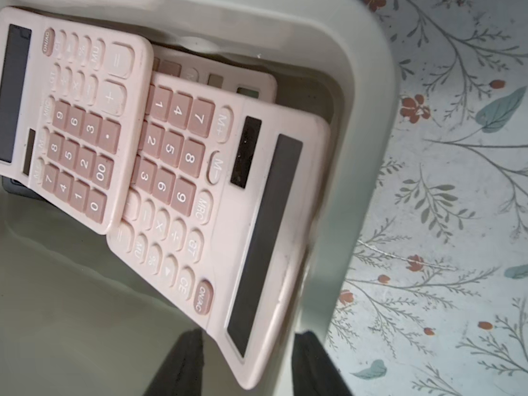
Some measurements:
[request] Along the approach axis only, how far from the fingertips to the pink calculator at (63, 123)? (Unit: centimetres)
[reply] Around 14.0 cm forward.
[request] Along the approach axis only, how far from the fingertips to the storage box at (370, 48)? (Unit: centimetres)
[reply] Around 3.8 cm forward.
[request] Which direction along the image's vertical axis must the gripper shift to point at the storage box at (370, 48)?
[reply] Shift up, then it points at the storage box at (370, 48).
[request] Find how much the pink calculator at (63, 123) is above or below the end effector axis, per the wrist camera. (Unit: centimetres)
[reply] Around 1.5 cm up, I think.
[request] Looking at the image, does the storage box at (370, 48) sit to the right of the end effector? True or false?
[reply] true
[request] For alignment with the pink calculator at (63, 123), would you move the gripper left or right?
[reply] Hmm, left.
